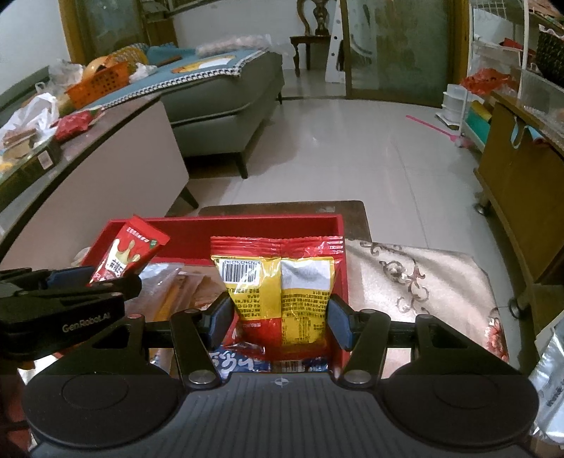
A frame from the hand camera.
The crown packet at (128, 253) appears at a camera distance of twenty centimetres.
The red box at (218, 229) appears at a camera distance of twenty-seven centimetres.
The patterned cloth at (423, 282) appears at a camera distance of twenty-six centimetres.
